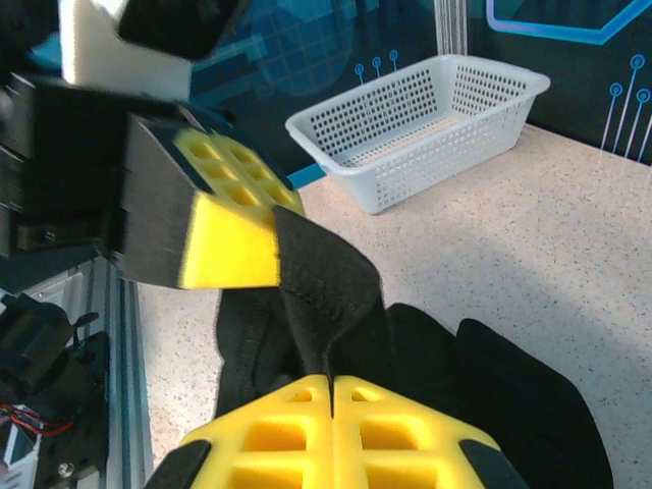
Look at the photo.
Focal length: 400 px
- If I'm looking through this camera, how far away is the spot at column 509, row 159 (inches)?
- Around 24 inches
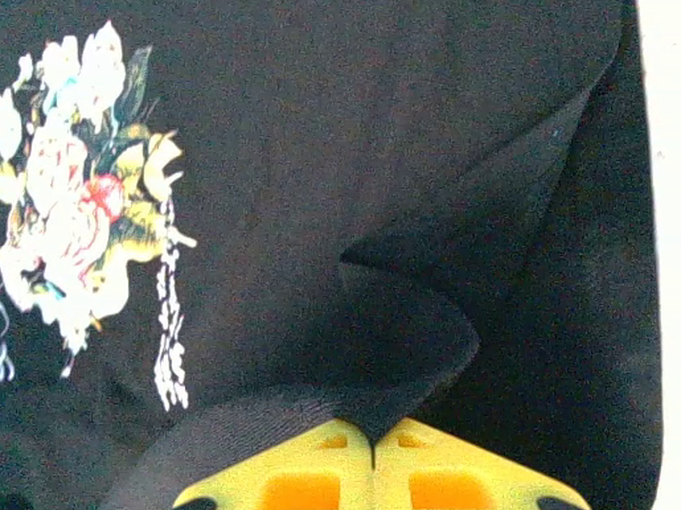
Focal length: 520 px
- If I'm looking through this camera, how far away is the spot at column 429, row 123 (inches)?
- Around 7 inches
